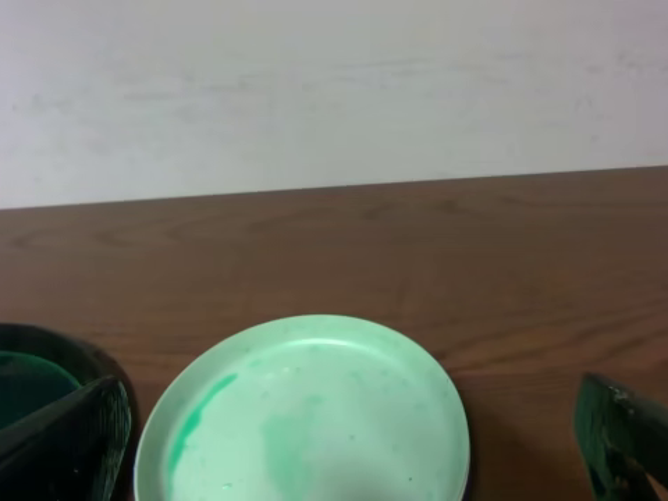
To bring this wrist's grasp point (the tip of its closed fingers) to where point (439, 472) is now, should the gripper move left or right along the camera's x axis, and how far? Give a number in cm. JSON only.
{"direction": "right", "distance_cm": 5.7}

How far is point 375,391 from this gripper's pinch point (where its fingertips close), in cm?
21.8

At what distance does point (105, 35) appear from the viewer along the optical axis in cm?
54.7

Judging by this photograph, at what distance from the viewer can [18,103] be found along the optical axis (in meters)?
0.60

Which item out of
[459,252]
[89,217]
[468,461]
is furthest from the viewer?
[89,217]

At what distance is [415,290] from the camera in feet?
1.36

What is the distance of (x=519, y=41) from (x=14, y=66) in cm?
62.4

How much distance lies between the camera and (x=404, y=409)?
0.947 ft

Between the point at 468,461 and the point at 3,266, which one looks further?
the point at 3,266

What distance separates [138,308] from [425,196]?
36.3 cm

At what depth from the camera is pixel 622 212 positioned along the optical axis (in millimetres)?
502

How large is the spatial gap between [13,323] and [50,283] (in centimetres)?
6.8

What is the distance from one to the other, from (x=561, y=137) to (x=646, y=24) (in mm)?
147

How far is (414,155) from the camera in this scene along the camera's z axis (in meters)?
0.60

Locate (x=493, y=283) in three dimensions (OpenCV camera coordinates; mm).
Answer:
(147, 30, 413)

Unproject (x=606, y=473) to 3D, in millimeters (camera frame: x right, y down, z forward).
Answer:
(49, 40, 80)

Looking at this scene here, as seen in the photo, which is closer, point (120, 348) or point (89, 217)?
point (120, 348)

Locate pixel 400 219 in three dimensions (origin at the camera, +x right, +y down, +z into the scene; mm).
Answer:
(80, -38, 542)

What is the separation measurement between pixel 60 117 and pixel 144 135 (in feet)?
0.37

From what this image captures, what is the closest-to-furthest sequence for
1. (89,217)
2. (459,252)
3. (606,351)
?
(606,351) < (459,252) < (89,217)

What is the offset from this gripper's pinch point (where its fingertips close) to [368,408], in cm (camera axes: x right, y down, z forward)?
(2.1, 6.8, 19.8)

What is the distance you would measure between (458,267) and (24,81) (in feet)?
1.93

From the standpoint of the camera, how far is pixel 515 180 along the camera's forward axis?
0.60m

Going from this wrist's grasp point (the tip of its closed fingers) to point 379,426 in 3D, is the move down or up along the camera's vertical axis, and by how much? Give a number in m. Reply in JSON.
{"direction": "down", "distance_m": 0.076}

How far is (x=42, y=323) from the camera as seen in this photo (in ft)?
1.41

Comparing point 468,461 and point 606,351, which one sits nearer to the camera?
point 468,461

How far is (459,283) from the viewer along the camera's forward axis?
1.371ft
